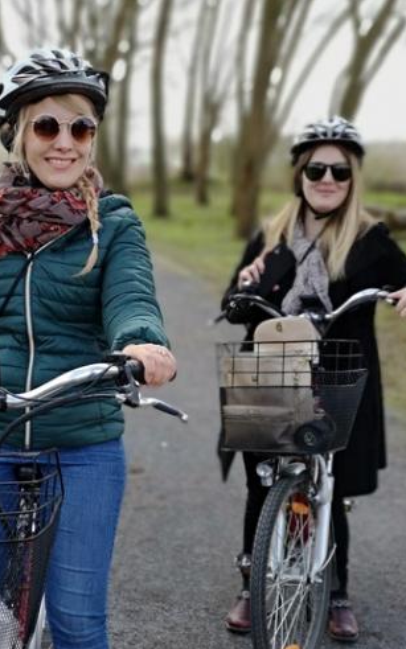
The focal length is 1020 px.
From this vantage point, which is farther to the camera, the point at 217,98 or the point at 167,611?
the point at 217,98

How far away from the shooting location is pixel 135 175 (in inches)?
2165

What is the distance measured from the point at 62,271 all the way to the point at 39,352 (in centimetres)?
21

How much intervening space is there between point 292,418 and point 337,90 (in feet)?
85.3

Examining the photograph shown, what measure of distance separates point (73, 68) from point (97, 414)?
35.0 inches

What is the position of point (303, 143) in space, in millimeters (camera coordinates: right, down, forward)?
(395, -712, 4255)

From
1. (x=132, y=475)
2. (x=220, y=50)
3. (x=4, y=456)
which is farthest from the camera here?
(x=220, y=50)

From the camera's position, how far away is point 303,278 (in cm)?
426

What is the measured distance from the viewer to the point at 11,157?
9.06 ft

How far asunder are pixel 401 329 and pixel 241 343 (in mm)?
9346

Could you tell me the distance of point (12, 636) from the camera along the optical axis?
6.16 ft

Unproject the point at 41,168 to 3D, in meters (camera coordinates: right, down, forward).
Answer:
(-0.42, -0.40, 2.69)

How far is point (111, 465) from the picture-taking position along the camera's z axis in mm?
2652

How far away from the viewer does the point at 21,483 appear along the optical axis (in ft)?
6.23

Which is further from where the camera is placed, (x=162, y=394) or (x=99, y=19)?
(x=99, y=19)

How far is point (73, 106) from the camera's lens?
8.89 feet

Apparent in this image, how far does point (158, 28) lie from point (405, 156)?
347 inches

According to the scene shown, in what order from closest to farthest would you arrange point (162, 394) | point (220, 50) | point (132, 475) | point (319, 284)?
point (319, 284), point (132, 475), point (162, 394), point (220, 50)

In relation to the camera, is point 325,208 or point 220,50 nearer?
point 325,208

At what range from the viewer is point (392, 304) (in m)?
3.96

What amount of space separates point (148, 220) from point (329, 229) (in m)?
30.1

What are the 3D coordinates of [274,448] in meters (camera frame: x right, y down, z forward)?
(0.25, 0.44, 3.64)

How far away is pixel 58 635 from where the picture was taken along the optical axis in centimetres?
261
